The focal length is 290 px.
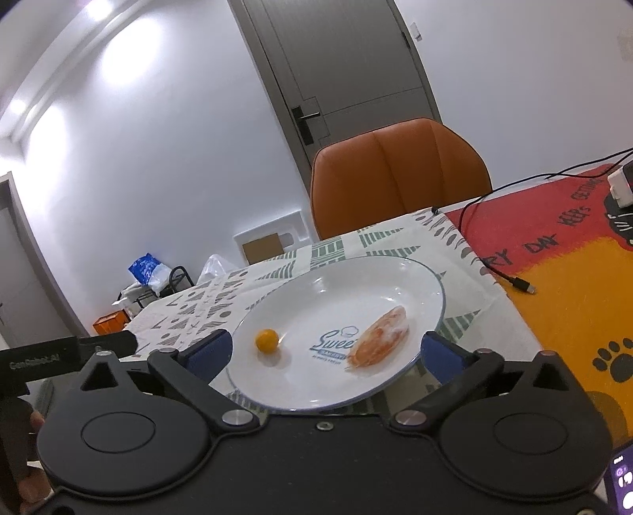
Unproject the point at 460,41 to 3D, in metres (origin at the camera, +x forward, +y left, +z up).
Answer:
(0.861, -0.552, 0.899)

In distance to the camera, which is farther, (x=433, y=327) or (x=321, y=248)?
(x=321, y=248)

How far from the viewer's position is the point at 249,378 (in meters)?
0.235

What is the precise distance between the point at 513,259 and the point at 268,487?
34.2 cm

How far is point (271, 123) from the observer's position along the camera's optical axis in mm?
1536

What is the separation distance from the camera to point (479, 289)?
0.247 m

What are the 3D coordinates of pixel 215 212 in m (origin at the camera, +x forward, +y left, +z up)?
(1.759, 0.691, 0.311)

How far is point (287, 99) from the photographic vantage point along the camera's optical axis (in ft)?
4.845

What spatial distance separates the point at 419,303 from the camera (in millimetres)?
250

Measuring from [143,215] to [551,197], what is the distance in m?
2.160

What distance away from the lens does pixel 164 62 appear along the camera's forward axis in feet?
4.401

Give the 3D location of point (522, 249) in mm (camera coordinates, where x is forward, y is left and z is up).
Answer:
(298, -237, 15)

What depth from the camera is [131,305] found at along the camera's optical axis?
1867mm

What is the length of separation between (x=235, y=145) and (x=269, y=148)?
0.206 m

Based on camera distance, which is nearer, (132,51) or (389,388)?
(389,388)

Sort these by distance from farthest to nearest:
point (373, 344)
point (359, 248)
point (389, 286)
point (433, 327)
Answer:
point (359, 248) > point (389, 286) > point (373, 344) > point (433, 327)

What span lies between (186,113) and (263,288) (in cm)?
159.7

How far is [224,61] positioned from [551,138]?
1.673 metres

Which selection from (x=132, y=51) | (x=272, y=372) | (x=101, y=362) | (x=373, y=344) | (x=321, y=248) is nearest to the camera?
(x=101, y=362)

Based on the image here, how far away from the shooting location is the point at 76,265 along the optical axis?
6.363 ft

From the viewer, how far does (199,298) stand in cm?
52.5

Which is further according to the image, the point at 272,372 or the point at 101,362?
the point at 272,372

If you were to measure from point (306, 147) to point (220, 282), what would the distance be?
1249 mm
